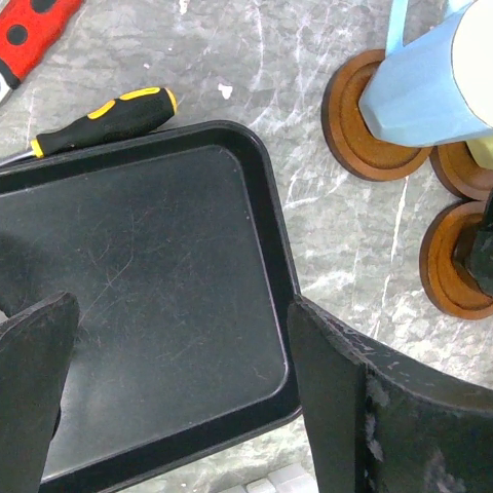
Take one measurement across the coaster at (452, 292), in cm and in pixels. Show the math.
Actual size ≈ 10.4 cm
Opposite edges: (446, 208), (467, 318)
Size in the image = √((467 - 446)² + (318 - 208)²) = 112 px
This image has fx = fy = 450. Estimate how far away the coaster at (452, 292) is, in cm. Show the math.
Depth = focal length × actual size / size in the image = 450 × 10.4 / 112 = 41.8 cm
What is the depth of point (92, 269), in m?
0.328
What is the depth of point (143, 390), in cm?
34.1
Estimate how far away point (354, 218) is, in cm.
38.2
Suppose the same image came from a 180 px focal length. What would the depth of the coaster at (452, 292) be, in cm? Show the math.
Depth = focal length × actual size / size in the image = 180 × 10.4 / 112 = 16.7 cm
